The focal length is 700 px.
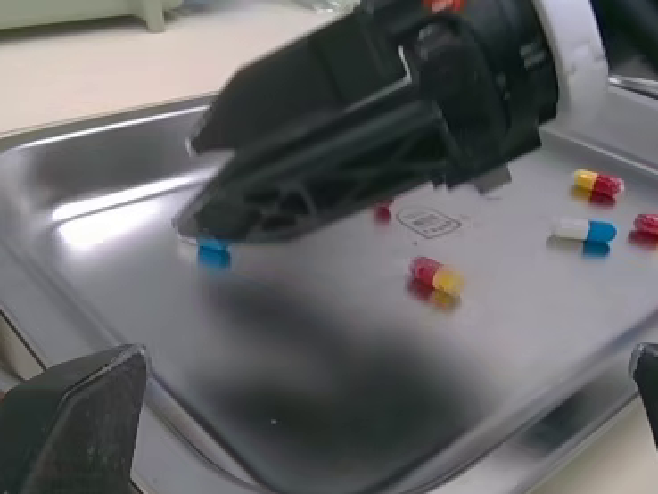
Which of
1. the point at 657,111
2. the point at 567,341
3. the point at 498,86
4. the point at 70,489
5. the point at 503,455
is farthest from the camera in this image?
the point at 657,111

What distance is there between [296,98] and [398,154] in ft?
0.15

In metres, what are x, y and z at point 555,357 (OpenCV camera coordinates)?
(0.065, 0.031, 0.198)

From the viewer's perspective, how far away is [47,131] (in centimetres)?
26.0

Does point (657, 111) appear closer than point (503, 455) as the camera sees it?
No

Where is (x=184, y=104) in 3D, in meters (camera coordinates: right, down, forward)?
(-0.059, -0.058, 0.294)

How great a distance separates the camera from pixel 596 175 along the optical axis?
30.0 cm

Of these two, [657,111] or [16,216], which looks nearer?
[16,216]

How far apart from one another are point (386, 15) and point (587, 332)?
0.11 m

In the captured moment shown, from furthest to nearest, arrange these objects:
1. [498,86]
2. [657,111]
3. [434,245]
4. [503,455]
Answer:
[657,111] → [434,245] → [498,86] → [503,455]

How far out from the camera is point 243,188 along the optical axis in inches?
6.99

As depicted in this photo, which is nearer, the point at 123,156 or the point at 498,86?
the point at 498,86

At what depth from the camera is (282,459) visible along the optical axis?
157 mm

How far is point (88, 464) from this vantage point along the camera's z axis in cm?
7.8

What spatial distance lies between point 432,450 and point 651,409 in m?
0.08

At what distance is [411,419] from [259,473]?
4.2 cm

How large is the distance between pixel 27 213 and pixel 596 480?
0.19m

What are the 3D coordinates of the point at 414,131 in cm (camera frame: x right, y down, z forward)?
(1.9, -2.5, 15.8)

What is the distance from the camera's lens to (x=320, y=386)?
0.594 feet

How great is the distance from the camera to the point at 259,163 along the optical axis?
0.18m

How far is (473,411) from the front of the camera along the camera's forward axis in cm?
17.6

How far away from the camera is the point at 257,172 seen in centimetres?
17.5

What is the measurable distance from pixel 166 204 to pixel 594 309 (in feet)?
0.51
